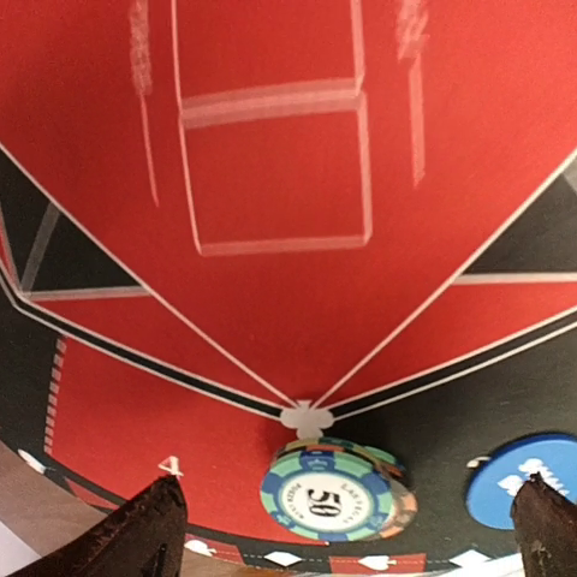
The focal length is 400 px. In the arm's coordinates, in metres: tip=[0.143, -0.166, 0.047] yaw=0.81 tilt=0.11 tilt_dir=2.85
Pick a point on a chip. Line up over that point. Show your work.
Chip: pixel (329, 495)
Spot straight below the gripper: (351, 475)
Error right in the picture ≈ -0.007 m
Error up in the picture ≈ -0.009 m
Picture right, in the arm's axes = (cos(yaw), sin(yaw)) = (cos(0.81), sin(0.81)) = (0.689, 0.724)
Picture up, in the arm's axes = (-sin(yaw), cos(yaw)) = (-0.724, 0.689)
Move = error right × picture right + error up × picture up = -0.007 × (0.689, 0.724) + (-0.009) × (-0.724, 0.689) = (0.002, -0.011) m
New position = tip + move = (0.143, -0.166) + (0.002, -0.011) = (0.145, -0.177) m
Distance to move = √(0.002² + (-0.011)²) = 0.011 m
Lined up to begin with (within 0.02 m)? 0.011 < 0.02, so yes
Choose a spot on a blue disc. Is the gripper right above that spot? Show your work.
Blue disc: pixel (565, 463)
Spot straight below the gripper: (351, 475)
Error right in the picture ≈ 0.075 m
Error up in the picture ≈ -0.015 m (as if seen from straight overhead; perspective puts the point's pixel above the landing spot)
Picture right, in the arm's axes = (cos(yaw), sin(yaw)) = (cos(0.81), sin(0.81)) = (0.689, 0.724)
Picture up, in the arm's axes = (-sin(yaw), cos(yaw)) = (-0.724, 0.689)
Move = error right × picture right + error up × picture up = 0.075 × (0.689, 0.724) + (-0.015) × (-0.724, 0.689) = (0.063, 0.044) m
New position = tip + move = (0.143, -0.166) + (0.063, 0.044) = (0.206, -0.122) m
Distance to move = √(0.063² + 0.044²) = 0.077 m
Lined up (within 0.02 m)? 0.077 ≥ 0.02, so no
